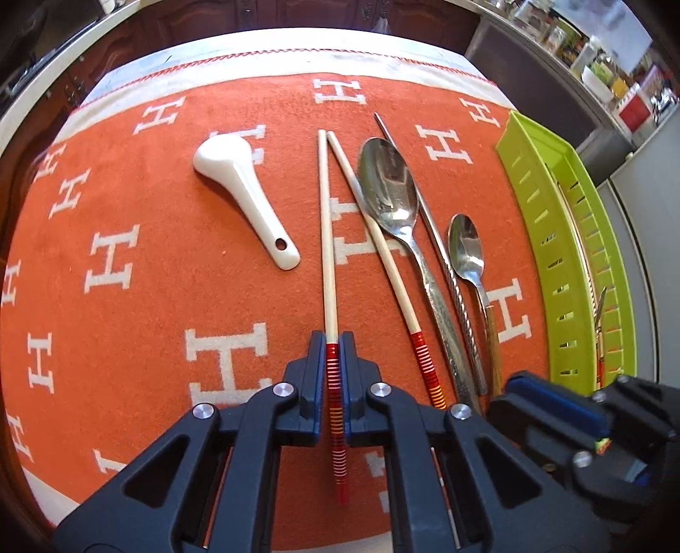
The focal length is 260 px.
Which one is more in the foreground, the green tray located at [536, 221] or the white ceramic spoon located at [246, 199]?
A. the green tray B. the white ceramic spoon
B
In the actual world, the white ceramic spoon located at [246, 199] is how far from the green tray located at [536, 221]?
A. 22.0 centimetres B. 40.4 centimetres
A
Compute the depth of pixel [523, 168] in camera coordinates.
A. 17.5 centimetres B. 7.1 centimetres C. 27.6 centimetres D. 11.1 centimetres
A
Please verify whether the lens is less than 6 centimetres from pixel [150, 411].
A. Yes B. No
B
